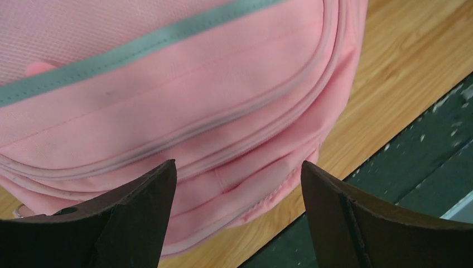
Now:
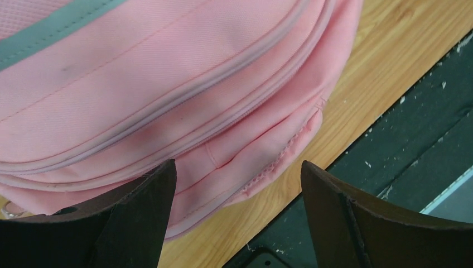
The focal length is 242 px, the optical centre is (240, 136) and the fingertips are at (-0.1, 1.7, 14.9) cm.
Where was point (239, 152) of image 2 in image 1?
[244, 180]
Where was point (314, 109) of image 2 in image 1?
[313, 149]
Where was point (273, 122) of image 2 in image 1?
[276, 157]
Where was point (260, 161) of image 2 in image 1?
[261, 190]
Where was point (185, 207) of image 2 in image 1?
[191, 226]
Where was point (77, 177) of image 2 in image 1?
[92, 188]
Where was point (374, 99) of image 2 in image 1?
[362, 143]
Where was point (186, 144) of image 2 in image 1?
[197, 169]
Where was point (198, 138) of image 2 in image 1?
[209, 164]
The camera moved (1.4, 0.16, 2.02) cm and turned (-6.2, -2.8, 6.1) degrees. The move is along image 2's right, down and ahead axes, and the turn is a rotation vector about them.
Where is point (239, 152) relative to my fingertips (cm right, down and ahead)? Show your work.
Match in image 1: (244, 180)
Lens distortion: small
Corrected for the turn = (244, 180) rotated by (6.2, 2.8, -6.1) degrees = (259, 152)
Parallax in x = 259 - 239 = 20 px
Pixels from centre = 259 - 240 = 19 px
Depth = (focal length * move right - pixels from centre * move ahead) / parallax = (242 * 1.4 - 19 * 2.02) / 20 = (338.8 - 38.38) / 20 = 300.42 / 20 = 15.0 cm
Right of the camera = (x - centre x) * depth / focal length = (239 - 240) * 15.0 / 242 = -0.1 cm
Down from the camera = (y - centre y) * depth / focal length = (152 - 136) * 15.0 / 242 = 1.0 cm
From the fingertips = (right, down, depth) - fingertips = (-0.1, 1.0, 15.0) - (-0.1, 1.7, 14.9) = (0.0, -0.7, 0.1) cm
Between the fingers? maybe
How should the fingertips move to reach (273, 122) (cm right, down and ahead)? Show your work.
Match in image 1: (276, 157)
Lens distortion: small
Corrected for the turn = (276, 157) rotated by (6.2, 2.8, -6.1) degrees = (289, 126)
Parallax in x = 289 - 273 = 16 px
Pixels from centre = 289 - 240 = 49 px
Depth = (focal length * move right - pixels from centre * move ahead) / parallax = (242 * 1.4 - 49 * 2.02) / 16 = (338.8 - 98.98) / 16 = 239.82 / 16 = 15.0 cm
Right of the camera = (x - centre x) * depth / focal length = (273 - 240) * 15.0 / 242 = 2.0 cm
Down from the camera = (y - centre y) * depth / focal length = (122 - 136) * 15.0 / 242 = -0.9 cm
From the fingertips = (right, down, depth) - fingertips = (2.0, -0.9, 15.0) - (-0.1, 1.7, 14.9) = (2.1, -2.6, 0.1) cm
Between the fingers? no
